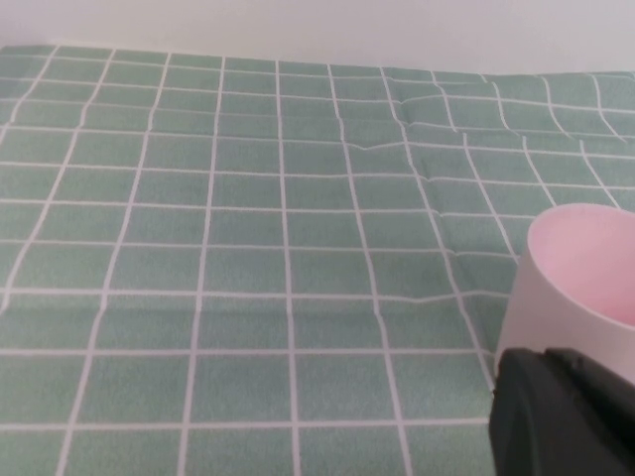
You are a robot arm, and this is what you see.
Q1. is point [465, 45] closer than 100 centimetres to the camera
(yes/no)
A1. Yes

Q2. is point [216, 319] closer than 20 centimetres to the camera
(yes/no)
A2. No

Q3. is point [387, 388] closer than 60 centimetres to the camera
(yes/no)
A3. Yes

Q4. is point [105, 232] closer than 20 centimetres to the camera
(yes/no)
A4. No

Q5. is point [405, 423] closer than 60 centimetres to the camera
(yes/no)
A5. Yes

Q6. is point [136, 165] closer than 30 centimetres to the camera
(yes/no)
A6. No

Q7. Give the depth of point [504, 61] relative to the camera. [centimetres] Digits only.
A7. 63.2

